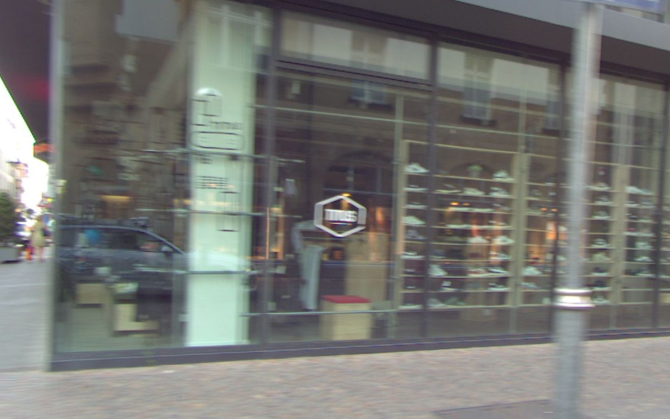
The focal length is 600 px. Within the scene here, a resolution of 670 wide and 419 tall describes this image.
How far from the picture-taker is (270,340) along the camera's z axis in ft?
22.4

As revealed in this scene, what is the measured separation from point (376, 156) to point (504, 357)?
1231cm

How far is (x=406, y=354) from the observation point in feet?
22.2

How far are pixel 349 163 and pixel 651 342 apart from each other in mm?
12623

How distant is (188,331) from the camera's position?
661 cm

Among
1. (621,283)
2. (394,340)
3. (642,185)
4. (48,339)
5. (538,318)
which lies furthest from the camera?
(621,283)

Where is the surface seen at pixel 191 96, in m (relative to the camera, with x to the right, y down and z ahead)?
(-1.58, -1.18, 6.74)

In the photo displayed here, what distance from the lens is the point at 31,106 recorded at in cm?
1431

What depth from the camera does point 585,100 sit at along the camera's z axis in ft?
8.57

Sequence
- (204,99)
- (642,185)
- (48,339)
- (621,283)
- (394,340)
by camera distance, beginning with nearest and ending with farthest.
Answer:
(48,339) → (204,99) → (394,340) → (642,185) → (621,283)

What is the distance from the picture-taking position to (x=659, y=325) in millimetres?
8925

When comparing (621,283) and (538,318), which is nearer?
(538,318)

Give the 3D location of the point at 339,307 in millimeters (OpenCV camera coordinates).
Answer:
(56, 1134, 7130)

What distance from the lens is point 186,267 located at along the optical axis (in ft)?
21.5

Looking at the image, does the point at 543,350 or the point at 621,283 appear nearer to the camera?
the point at 543,350

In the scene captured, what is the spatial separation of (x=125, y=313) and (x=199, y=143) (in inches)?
83.7

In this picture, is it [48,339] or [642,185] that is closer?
[48,339]

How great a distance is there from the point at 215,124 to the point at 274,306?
223 cm

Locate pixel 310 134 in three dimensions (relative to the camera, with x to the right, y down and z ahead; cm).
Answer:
(-68, -206, 1743)

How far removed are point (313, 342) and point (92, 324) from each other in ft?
7.59

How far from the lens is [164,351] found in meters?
6.25

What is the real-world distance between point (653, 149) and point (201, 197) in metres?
8.19

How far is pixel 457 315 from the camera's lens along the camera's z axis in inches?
375
